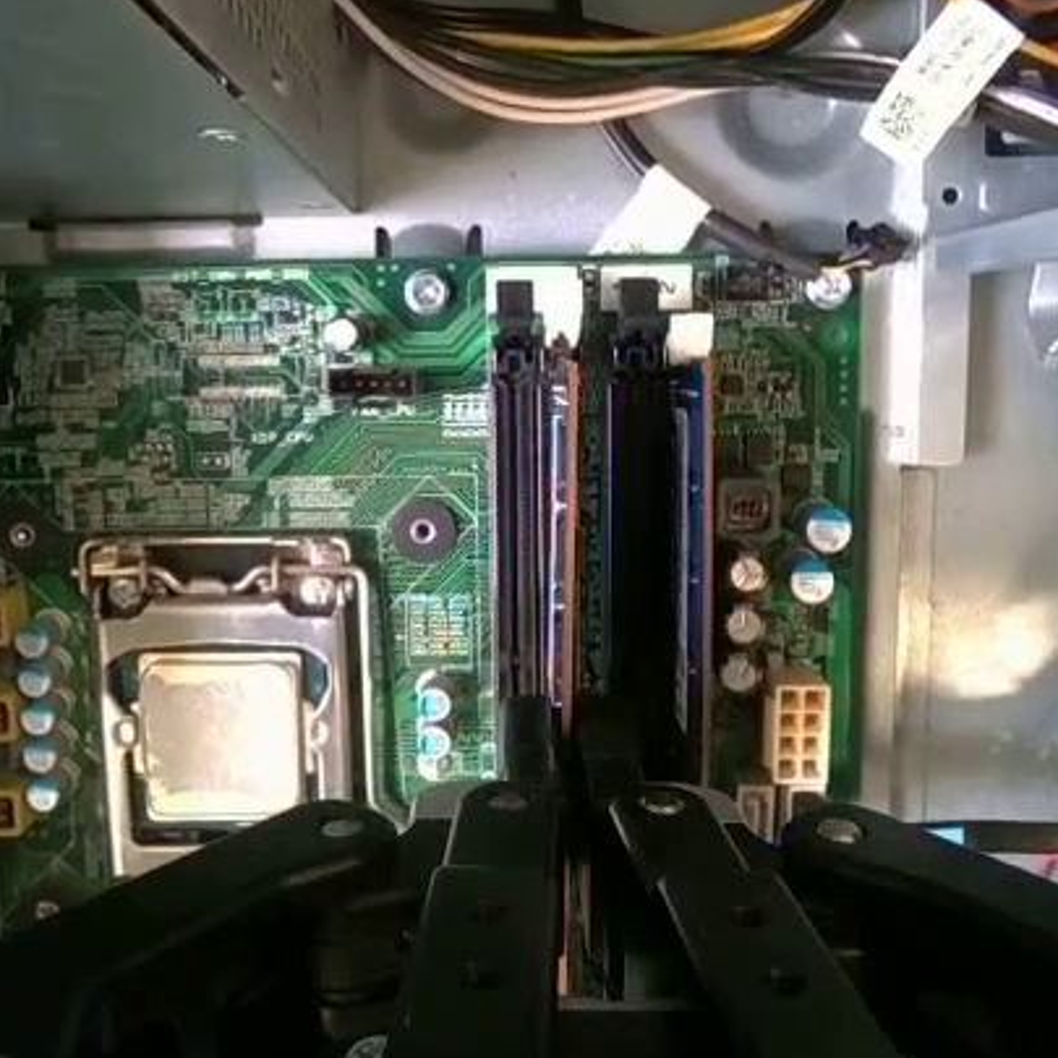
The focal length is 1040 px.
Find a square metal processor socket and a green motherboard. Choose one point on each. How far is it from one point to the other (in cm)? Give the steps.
Square metal processor socket: pixel (220, 714), depth ≈ 19.1 cm
Green motherboard: pixel (50, 576), depth ≈ 19.3 cm
Gap across the image ≈ 4.1 cm
Depth gap = 19.3 − 19.1 = 0.2 cm
Total distance = √(gap across the image² + depth gap²) = √(4.1² + 0.2²) = 4.1 cm
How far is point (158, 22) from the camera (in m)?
0.078
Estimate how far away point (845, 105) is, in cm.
19.3
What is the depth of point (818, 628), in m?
0.190
